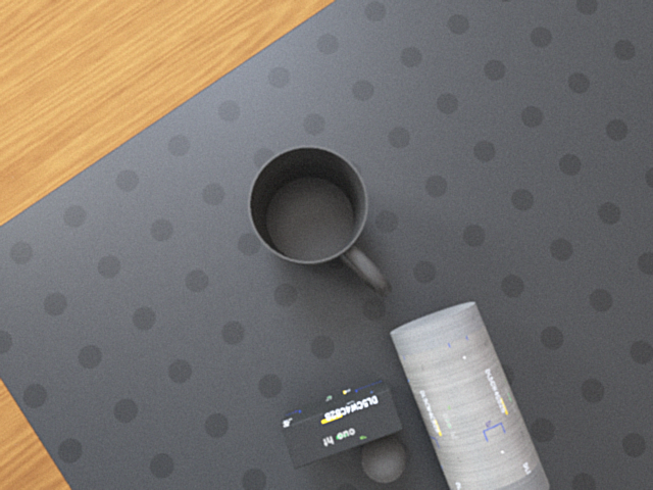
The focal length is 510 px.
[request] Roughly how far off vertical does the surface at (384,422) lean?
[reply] 90 degrees
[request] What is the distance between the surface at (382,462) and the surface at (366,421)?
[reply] 3.9 cm
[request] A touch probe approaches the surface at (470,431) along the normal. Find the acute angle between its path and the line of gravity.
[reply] 18 degrees
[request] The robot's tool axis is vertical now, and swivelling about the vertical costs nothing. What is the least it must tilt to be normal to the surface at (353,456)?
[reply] 0 degrees
